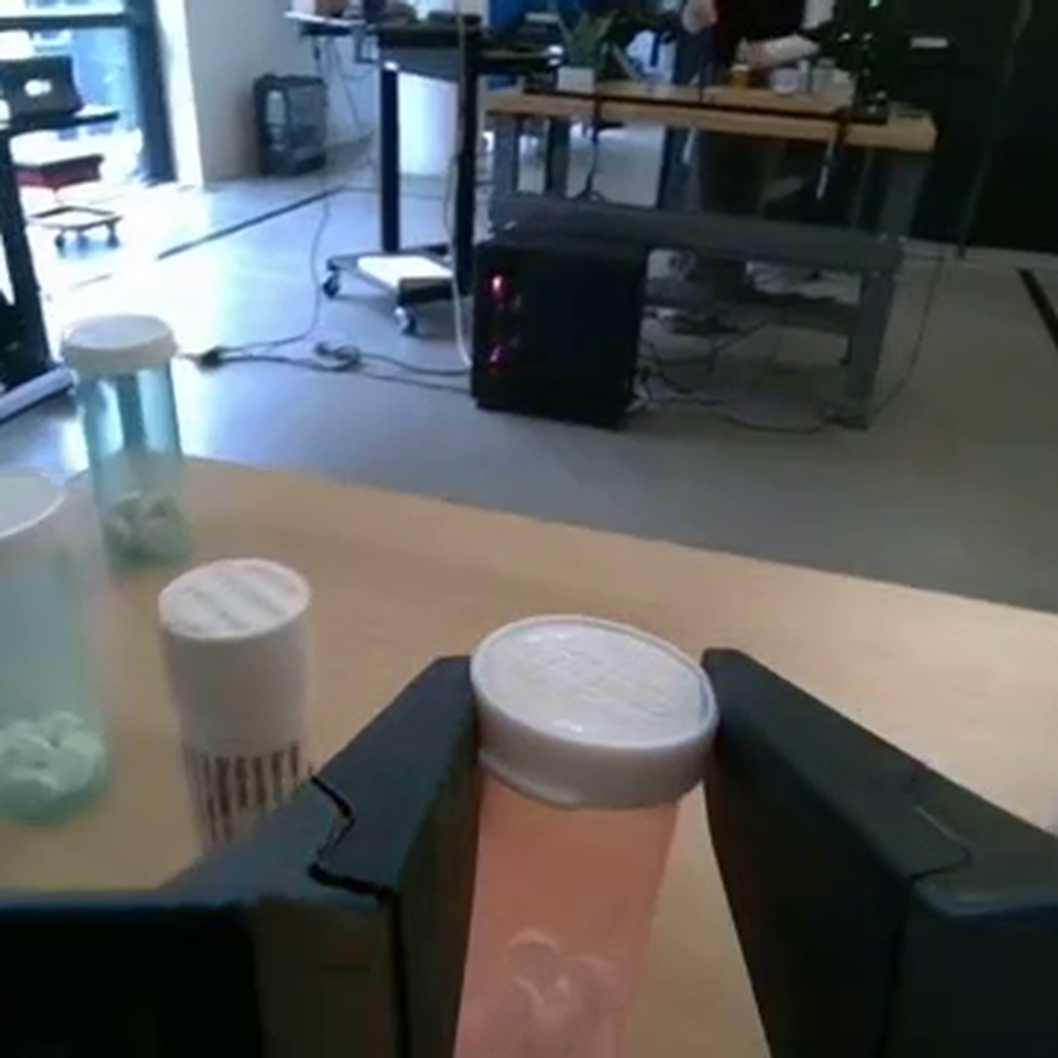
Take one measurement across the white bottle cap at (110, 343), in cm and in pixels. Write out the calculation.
Real size: about 2.5 cm
Edge pixels: (63, 343), (174, 343)
Size in pixels = 174 - 63 = 111 px
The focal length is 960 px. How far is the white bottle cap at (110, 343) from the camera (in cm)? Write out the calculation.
Distance = focal length * real size / size in pixels = 960 * 2.5 / 111 = 21.6 cm
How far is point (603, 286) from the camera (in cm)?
250.4
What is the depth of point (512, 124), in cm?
283.1
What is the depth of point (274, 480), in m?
0.300
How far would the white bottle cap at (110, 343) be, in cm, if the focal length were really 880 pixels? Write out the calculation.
Distance = focal length * real size / size in pixels = 880 * 2.5 / 111 = 19.8 cm
